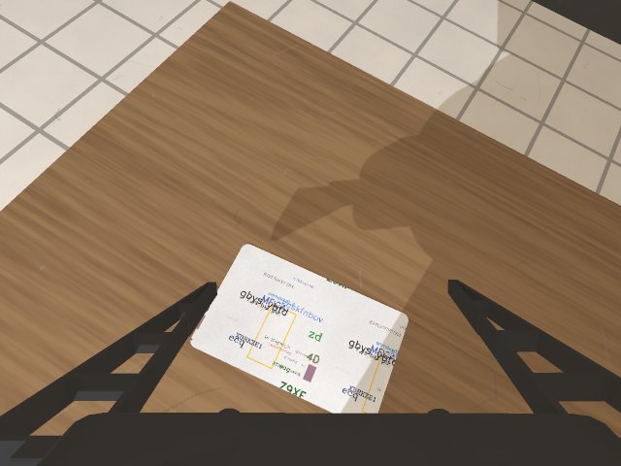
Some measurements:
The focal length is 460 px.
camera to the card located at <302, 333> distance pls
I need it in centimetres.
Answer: 20.5
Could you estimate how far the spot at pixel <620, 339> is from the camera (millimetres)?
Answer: 222
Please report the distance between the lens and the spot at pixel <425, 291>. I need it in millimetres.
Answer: 221
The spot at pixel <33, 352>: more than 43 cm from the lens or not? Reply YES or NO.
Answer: NO
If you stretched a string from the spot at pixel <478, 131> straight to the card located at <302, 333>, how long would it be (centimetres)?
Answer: 16.1
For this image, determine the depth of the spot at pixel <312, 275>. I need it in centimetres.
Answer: 21.7
